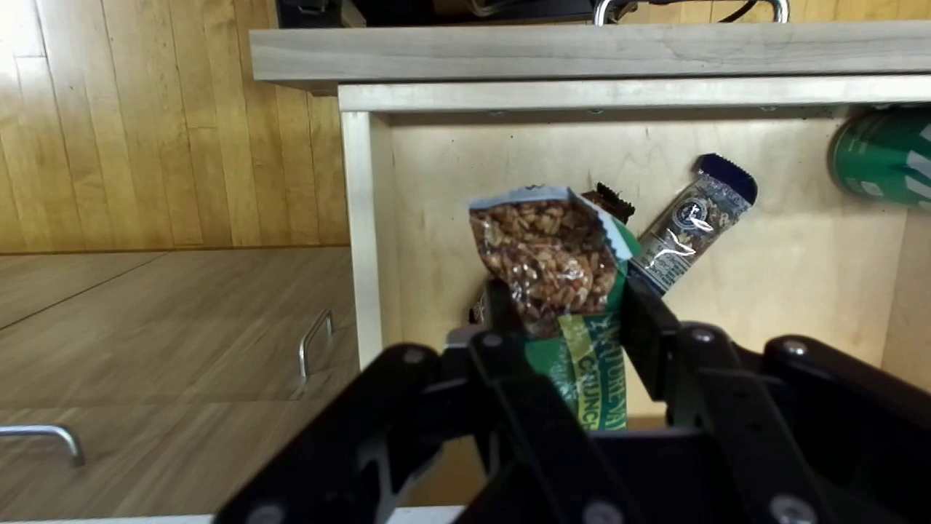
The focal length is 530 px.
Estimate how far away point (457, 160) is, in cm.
34.8
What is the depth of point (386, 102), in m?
0.25
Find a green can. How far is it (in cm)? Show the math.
Position in the image: (881, 153)
Edge pixels: (880, 112), (880, 199)
Apparent span = 199 - 112 = 87 px
Real span: about 5.1 cm
Distance from the camera = focal length * real span / apparent span = 530 * 5.1 / 87 = 31.1 cm
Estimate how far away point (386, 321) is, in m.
0.29
